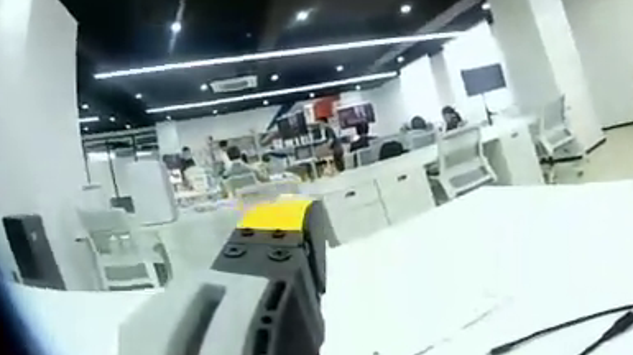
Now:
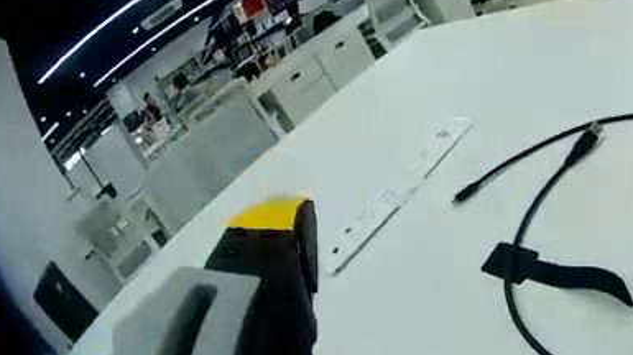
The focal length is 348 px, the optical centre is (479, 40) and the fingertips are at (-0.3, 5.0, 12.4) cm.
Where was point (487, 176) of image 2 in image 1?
[525, 339]
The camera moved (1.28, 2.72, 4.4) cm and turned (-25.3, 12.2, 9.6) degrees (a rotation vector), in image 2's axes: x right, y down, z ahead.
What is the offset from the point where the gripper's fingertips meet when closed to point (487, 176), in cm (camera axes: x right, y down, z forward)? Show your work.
Same point in image 1: (525, 339)
Lens distortion: too large to triangulate
Depth ≈ 37.2 cm
Right of the camera ≈ 0.9 cm
Down from the camera ≈ 15.4 cm
Offset = (right, down, depth) - fingertips = (0.9, 15.4, 37.2) - (-0.3, 5.0, 12.4) = (1.2, 10.4, 24.8) cm
Would closing now pinch that exact spot? no
